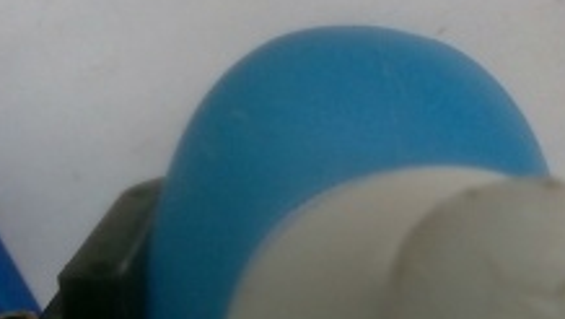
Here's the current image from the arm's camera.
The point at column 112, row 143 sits 33 cm from the camera.
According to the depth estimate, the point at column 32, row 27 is 34 cm from the camera.
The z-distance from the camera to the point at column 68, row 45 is 34 cm.
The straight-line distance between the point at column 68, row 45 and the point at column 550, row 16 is 29 cm.
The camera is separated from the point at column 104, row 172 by 33 cm.
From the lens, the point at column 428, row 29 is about 35 cm away.
